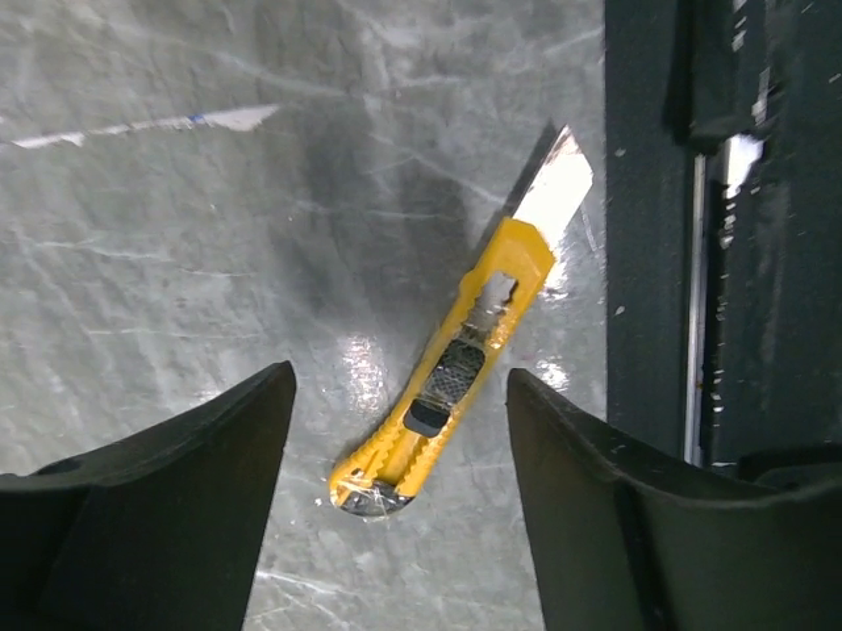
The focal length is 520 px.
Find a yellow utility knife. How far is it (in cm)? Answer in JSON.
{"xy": [378, 480], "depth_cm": 19.8}
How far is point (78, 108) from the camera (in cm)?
16.3
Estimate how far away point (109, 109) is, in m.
0.163
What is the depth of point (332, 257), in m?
0.178
